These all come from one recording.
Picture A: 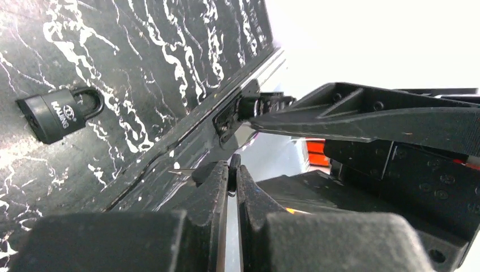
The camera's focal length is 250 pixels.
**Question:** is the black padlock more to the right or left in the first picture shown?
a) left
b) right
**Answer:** a)

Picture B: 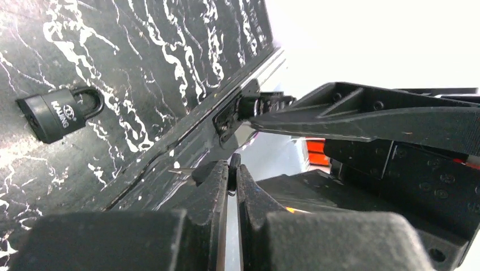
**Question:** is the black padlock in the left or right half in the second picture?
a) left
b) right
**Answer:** a)

